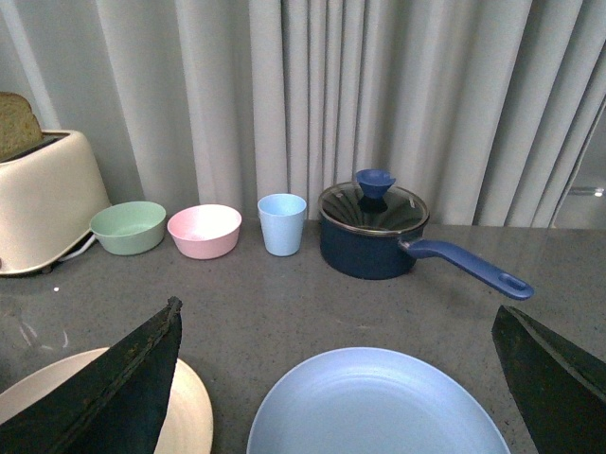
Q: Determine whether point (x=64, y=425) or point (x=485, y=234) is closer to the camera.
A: point (x=64, y=425)
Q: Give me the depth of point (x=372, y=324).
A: 47.4 cm
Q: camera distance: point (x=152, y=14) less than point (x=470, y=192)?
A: yes
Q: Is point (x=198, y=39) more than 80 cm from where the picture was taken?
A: no
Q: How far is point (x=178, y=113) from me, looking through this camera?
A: 64.0 cm
